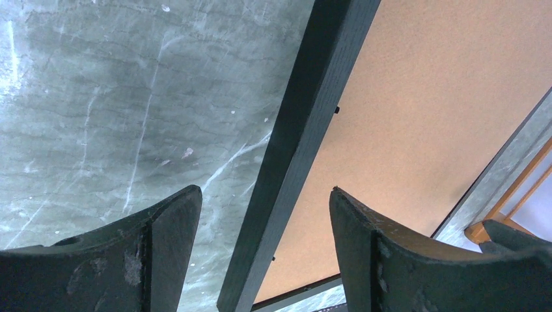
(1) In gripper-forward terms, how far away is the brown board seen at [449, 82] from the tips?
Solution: Close to 4.2 in.
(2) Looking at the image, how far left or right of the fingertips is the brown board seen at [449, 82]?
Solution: Should be 5.6 in to the right.
